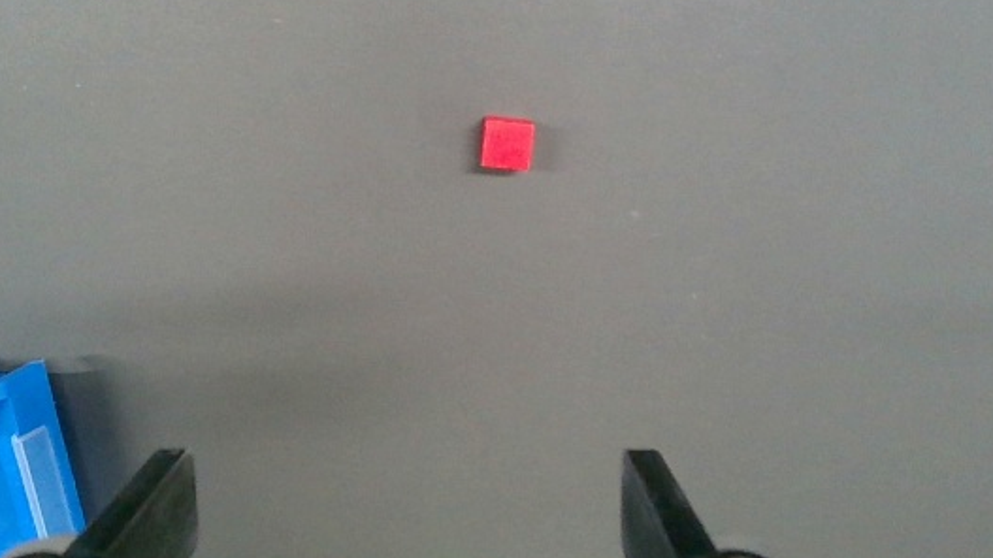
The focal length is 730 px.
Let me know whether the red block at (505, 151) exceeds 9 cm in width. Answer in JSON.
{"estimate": false}
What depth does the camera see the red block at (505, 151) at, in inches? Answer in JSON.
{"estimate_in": 22.2}
